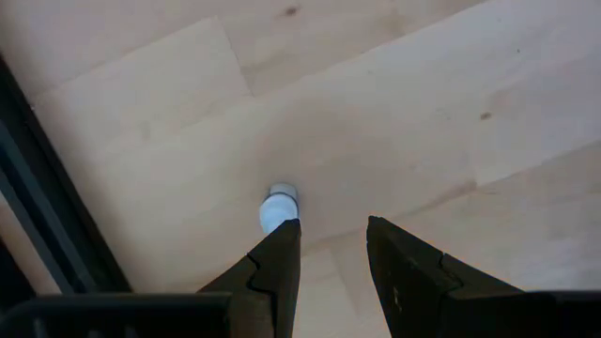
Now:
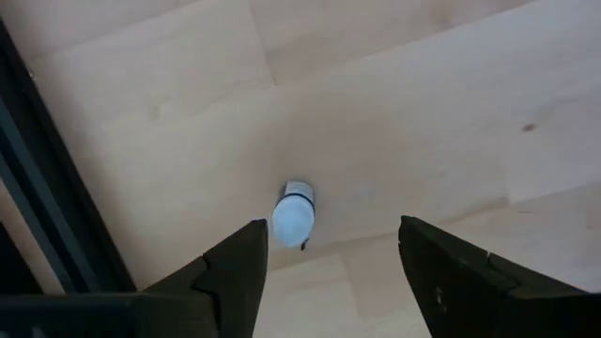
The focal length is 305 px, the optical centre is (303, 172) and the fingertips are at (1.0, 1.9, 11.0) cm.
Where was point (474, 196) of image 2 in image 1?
[444, 183]
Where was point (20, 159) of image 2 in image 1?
[23, 181]
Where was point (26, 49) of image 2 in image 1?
[28, 86]
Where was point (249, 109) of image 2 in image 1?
[231, 122]
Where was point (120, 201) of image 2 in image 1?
[117, 216]
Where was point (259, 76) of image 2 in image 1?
[238, 92]
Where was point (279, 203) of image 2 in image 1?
[263, 202]
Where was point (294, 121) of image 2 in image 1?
[272, 129]
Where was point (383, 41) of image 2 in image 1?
[347, 51]
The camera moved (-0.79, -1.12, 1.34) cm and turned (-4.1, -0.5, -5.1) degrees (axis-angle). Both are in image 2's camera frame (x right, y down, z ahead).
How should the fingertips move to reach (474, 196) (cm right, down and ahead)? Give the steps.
Match in image 1: (444, 183)
Lens distortion: small
With the camera's turn undone = (444, 183) rotated by (4.1, 0.5, 5.1) degrees = (446, 174)
Disparity in x = 446 - 474 = -28 px
Pixels from centre = 446 - 303 = 143 px
Depth = (focal length × move right - pixels from centre × move ahead) / disparity = (305 × (-0.79) - 143 × 1.34) / (-28) = (-240.95 - 191.62) / (-28) = -432.57 / (-28) = 15.4 cm
Right of the camera = (x - centre x) × depth / focal length = (474 - 303) × 15.4 / 305 = 8.6 cm
Down from the camera = (y - centre y) × depth / focal length = (196 - 172) × 15.4 / 305 = 1.2 cm
From the fingertips = (right, down, depth) - fingertips = (8.6, 1.2, 15.4) - (1.0, 1.9, 11.0) = (7.6, -0.7, 4.4) cm
Is that point where the fingertips would close? no
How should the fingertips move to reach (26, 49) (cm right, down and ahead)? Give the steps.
Match in image 1: (28, 86)
Lens distortion: small
With the camera's turn undone = (28, 86) rotated by (4.1, 0.5, 5.1) degrees = (36, 38)
Disparity in y = 38 - 49 = -11 px
Pixels from centre = 38 - 172 = -134 px
Depth = (focal length × move down - pixels from centre × move ahead) / disparity = (305 × (-1.12) - (-134) × 1.34) / (-11) = (-341.6 - (-179.56)) / (-11) = -162.04 / (-11) = 14.7 cm
Right of the camera ≈ -13.5 cm
Down from the camera ≈ -6.0 cm
From the fingertips = (right, down, depth) - fingertips = (-13.5, -6.0, 14.7) - (1.0, 1.9, 11.0) = (-14.5, -7.9, 3.7) cm
Is that point where the fingertips would close? no
